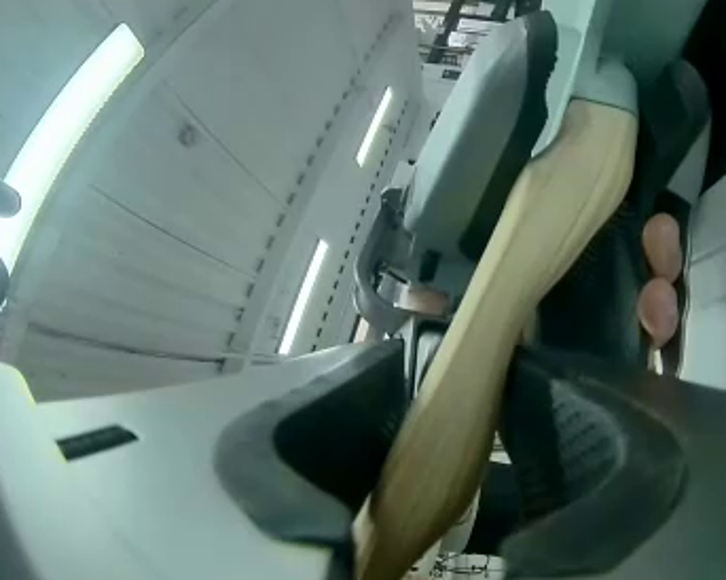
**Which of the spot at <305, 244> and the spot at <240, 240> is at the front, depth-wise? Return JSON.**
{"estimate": "spot at <240, 240>"}

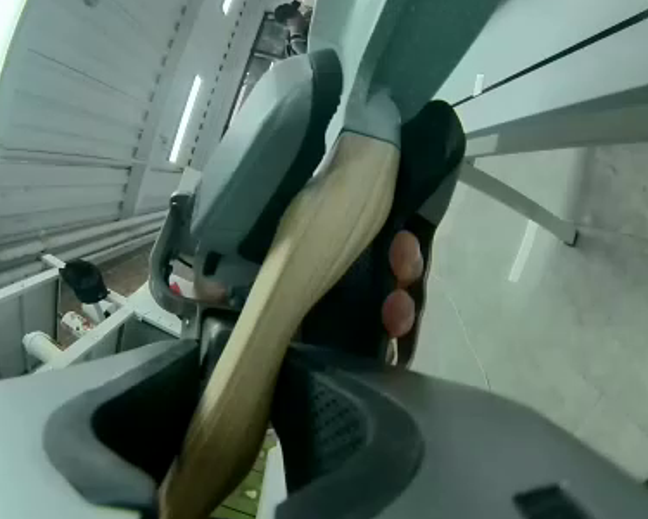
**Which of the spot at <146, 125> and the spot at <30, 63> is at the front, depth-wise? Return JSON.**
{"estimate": "spot at <30, 63>"}

